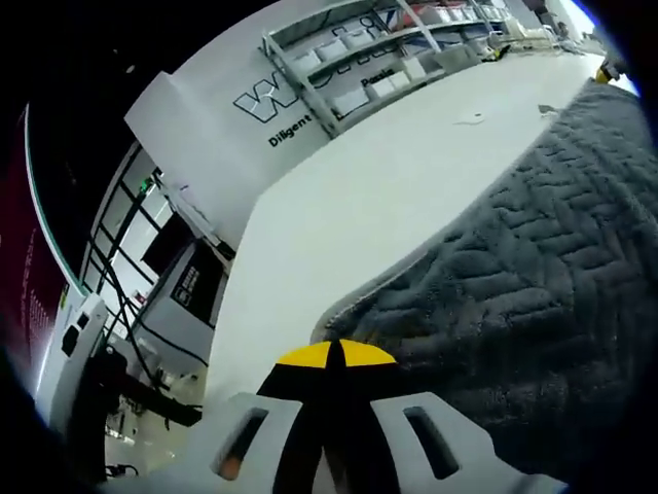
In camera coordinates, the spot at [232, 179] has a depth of 2.1 m.
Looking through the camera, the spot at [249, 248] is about 0.4 m away.
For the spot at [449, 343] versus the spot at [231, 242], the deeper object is the spot at [231, 242].
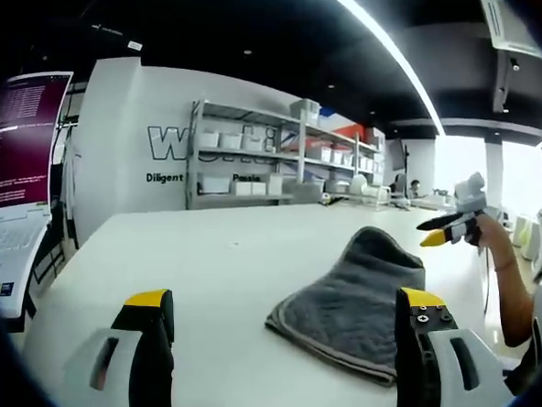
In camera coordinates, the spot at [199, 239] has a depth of 0.5 m.
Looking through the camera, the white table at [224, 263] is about 0.4 m away.
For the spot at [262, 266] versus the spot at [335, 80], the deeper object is the spot at [335, 80].
